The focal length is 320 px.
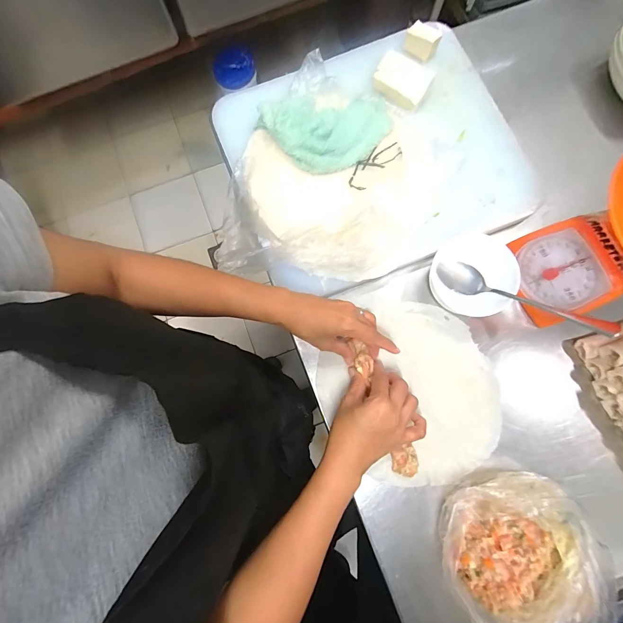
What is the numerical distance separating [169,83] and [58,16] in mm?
635

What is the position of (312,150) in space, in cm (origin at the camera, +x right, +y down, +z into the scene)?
(0.1, -20.9, 41.1)

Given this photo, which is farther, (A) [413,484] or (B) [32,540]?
(A) [413,484]

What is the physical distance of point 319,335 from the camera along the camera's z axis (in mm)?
377

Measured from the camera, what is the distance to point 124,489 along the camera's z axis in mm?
203

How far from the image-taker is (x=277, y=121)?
0.418m

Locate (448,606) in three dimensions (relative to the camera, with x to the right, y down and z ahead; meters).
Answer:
(0.164, 0.352, 0.378)

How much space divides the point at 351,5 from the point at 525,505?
1.598 metres

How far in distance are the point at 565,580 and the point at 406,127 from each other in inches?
22.29

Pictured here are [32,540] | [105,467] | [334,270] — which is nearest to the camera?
[32,540]

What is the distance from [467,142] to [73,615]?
0.589 meters

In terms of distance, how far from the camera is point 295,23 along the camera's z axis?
1241mm

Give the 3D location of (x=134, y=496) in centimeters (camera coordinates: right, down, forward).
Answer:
(-11.5, 12.0, 20.5)

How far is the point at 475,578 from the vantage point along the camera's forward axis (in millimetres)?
350

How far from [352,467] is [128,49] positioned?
1285mm

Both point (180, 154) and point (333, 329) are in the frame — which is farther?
point (180, 154)

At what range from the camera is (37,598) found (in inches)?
5.90

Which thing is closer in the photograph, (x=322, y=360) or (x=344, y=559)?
(x=322, y=360)

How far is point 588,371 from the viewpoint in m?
0.417

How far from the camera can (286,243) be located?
1.228ft

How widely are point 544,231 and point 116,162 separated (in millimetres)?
1837

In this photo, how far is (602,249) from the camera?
330 millimetres

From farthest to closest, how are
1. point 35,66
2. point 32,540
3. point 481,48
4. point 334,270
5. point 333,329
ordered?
point 35,66 → point 481,48 → point 334,270 → point 333,329 → point 32,540
